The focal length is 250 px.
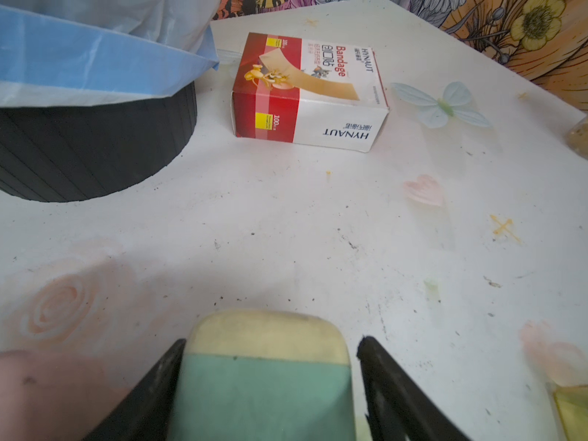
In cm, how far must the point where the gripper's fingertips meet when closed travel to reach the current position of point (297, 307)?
6.6

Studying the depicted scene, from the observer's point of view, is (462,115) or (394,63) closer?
(462,115)

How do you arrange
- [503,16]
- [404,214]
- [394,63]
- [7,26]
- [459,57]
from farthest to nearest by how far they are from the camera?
[503,16] → [459,57] → [394,63] → [404,214] → [7,26]

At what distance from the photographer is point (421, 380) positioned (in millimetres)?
151

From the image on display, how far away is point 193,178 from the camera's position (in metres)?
0.203

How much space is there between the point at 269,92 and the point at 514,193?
23.9 centimetres

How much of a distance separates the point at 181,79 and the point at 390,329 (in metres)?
0.205

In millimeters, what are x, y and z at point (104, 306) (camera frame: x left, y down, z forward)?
(116, 49, 145)

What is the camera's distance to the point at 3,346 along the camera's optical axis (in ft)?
0.418

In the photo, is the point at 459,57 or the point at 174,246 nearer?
the point at 174,246

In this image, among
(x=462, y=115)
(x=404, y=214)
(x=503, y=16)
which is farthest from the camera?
(x=503, y=16)

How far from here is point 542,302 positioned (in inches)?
7.42

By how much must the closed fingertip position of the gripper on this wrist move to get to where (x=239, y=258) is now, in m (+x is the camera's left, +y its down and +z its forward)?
(0.033, -0.023, 0.077)

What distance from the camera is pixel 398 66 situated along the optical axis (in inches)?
13.52

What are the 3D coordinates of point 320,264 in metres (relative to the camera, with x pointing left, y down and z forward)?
(-0.018, 0.029, 0.179)

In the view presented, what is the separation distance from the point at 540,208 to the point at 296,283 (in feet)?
0.764

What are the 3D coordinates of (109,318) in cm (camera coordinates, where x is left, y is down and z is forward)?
(11.0, 5.4, 14.2)

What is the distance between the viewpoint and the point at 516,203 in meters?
0.237

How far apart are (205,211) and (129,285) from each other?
69 millimetres

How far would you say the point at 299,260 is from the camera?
179 millimetres

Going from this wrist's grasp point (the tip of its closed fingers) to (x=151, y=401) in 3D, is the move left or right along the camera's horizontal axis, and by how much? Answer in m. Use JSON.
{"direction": "left", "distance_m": 0.032}

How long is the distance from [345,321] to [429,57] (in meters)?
0.385

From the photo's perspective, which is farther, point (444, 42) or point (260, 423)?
point (444, 42)

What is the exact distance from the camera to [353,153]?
9.56 inches

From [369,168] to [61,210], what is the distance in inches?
9.91

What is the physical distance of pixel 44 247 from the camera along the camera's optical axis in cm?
15.7

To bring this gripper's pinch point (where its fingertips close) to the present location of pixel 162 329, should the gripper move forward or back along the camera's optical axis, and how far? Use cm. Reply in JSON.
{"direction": "forward", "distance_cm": 4.7}
